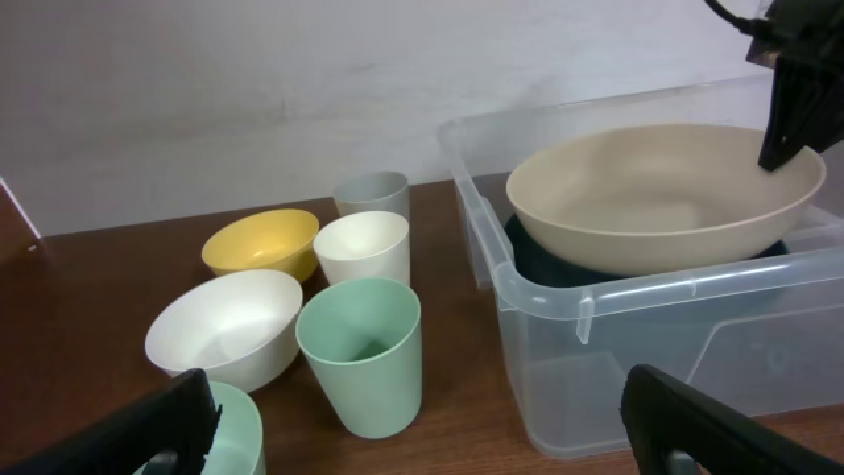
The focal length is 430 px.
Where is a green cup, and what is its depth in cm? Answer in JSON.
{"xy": [359, 335], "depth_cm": 29.8}
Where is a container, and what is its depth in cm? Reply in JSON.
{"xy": [733, 323], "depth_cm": 18.9}
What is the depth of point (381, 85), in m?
0.548
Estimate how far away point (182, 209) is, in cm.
61.5
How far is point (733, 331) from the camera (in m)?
0.193
